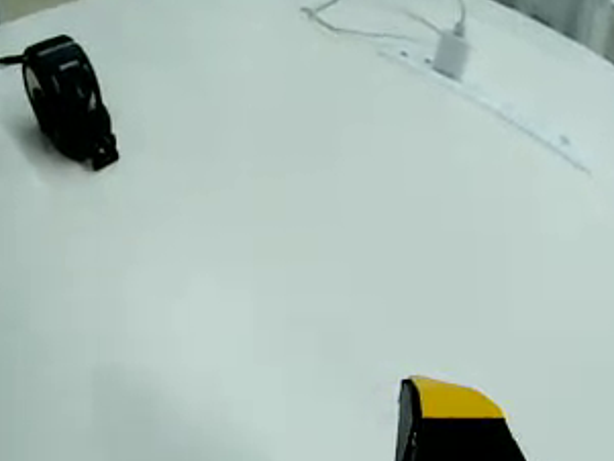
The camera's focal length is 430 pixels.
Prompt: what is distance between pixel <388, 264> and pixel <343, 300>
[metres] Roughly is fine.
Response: Approximately 0.04 m

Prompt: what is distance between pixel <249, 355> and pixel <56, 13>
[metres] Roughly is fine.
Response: Approximately 0.55 m

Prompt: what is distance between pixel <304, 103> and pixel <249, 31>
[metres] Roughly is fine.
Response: Approximately 0.17 m

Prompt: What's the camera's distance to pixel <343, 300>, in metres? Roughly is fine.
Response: Approximately 0.26 m

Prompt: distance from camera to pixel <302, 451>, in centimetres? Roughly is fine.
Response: Approximately 19 cm

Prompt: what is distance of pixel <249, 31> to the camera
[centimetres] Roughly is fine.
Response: Approximately 49 cm

